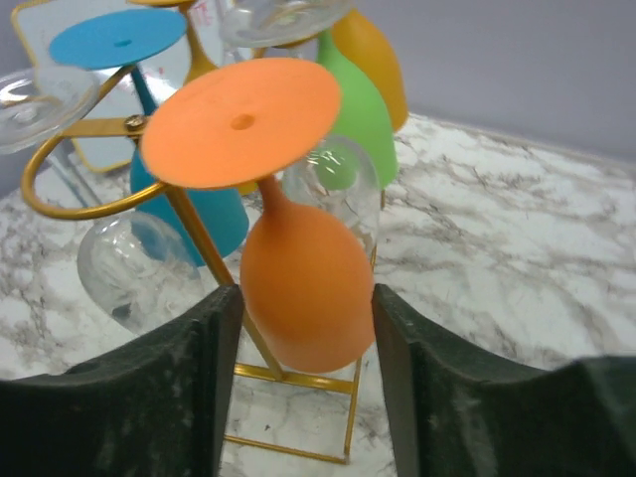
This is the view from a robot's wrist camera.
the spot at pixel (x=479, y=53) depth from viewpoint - 59 centimeters
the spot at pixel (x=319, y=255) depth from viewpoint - 19 centimeters
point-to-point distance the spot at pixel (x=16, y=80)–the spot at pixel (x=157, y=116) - 9 centimeters
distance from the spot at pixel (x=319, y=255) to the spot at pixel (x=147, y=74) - 63 centimeters
